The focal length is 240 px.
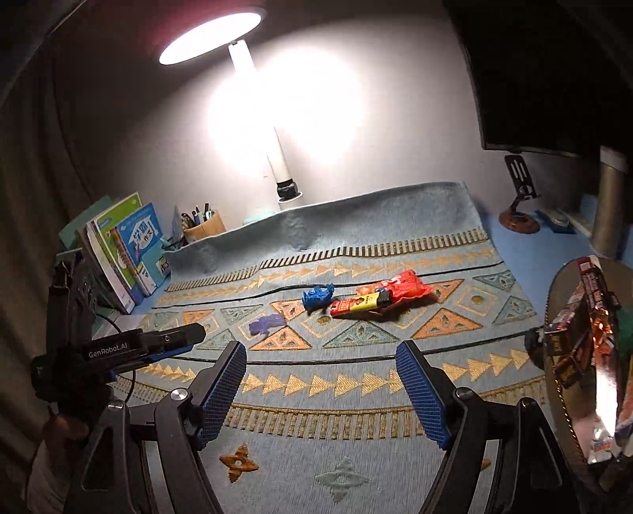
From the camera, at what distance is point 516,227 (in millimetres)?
340

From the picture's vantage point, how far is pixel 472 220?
35.3cm

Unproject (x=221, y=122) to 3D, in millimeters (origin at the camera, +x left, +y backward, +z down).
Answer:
(199, -394, -316)

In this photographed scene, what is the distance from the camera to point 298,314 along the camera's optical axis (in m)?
0.330

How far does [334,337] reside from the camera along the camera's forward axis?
10.98 inches

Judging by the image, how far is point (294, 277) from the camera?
37.6 cm

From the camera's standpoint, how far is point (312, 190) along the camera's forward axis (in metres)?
0.447

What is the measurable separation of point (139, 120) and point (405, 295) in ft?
2.369

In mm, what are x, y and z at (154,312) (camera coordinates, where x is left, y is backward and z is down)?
(360, -444, 76)

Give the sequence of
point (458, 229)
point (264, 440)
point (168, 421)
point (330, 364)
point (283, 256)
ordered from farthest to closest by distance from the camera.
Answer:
point (283, 256), point (458, 229), point (330, 364), point (264, 440), point (168, 421)

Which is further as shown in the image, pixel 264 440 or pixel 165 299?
pixel 165 299

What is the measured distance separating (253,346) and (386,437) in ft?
0.652

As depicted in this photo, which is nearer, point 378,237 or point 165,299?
point 378,237

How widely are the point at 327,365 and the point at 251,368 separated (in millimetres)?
93

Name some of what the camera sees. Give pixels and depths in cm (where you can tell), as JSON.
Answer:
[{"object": "basket", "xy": [554, 356]}, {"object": "cloth", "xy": [356, 379], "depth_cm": 22.5}]

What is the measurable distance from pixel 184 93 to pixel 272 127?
10.87 inches

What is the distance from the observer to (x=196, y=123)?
0.399m

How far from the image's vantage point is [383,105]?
1.087ft
